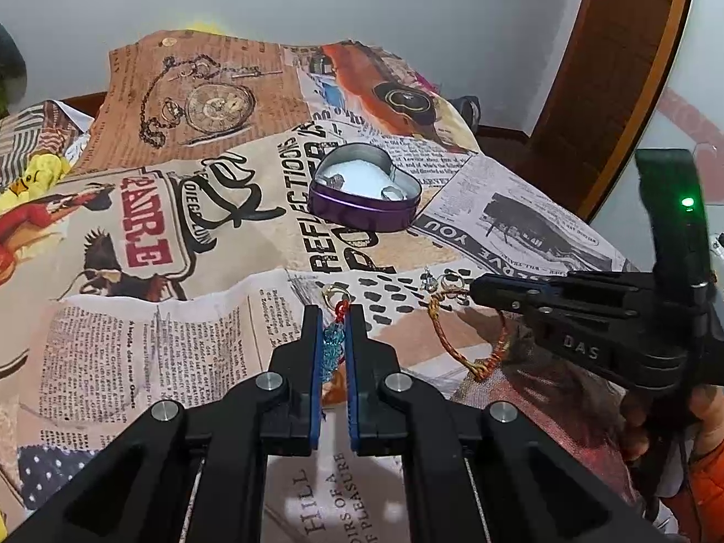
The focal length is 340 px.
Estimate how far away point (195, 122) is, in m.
0.523
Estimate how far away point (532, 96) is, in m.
1.870
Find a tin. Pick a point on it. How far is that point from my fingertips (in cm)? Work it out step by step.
Where the fingertips would meet: at (334, 319), depth ≈ 13.1 cm
Tin: at (363, 201), depth ≈ 27.7 cm
Ahead = object depth - fingertip depth = 27.7 - 13.1 = 14.6 cm
Right of the fingertips ≈ 2.3 cm
Down from the fingertips ≈ -5.9 cm
Total distance = √(ahead² + right² + down²) = √(14.6² + 2.3² + (-5.9)²) = 15.9 cm
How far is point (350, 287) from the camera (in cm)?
23.1
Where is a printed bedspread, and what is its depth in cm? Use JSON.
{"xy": [142, 317], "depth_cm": 19.0}
